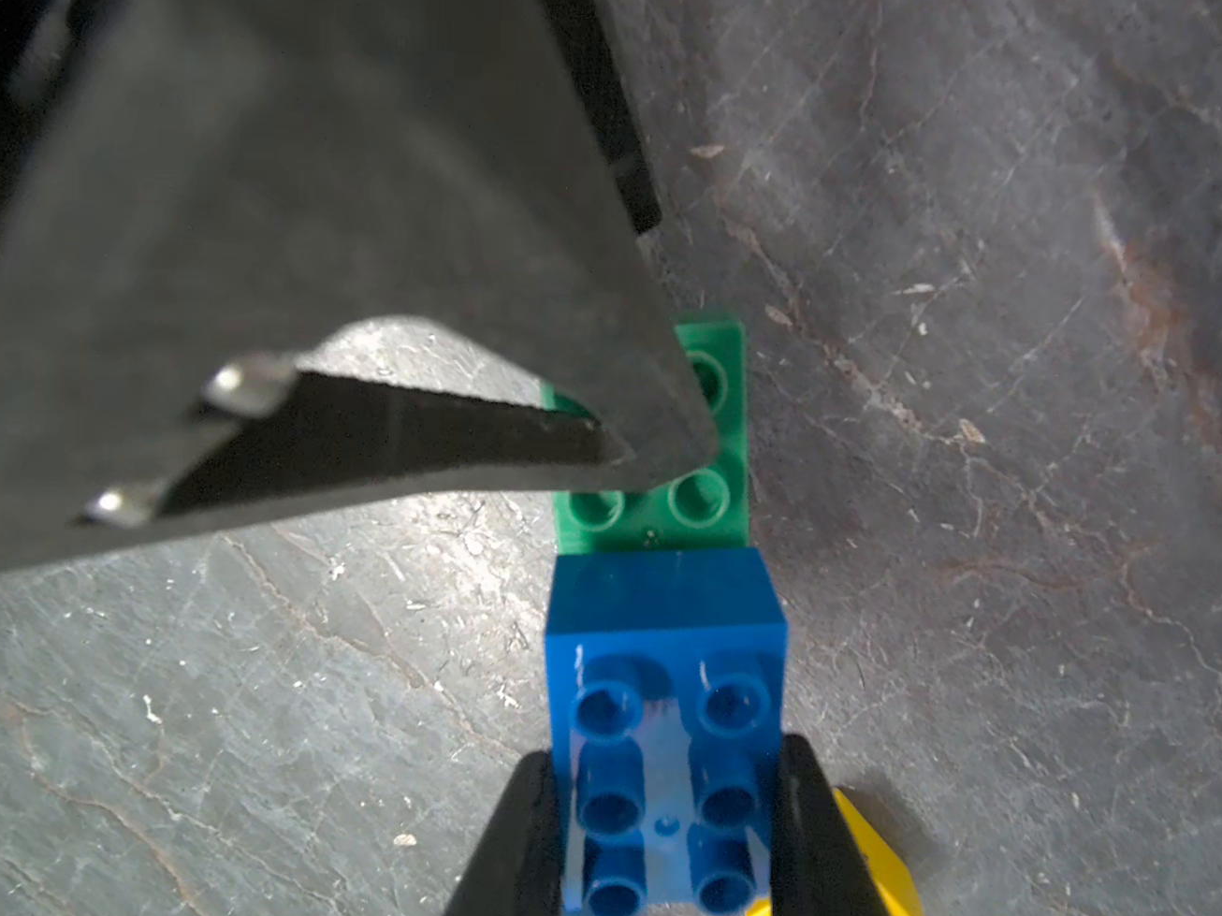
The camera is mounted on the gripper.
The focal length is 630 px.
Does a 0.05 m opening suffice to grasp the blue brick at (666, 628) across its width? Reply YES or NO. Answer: YES
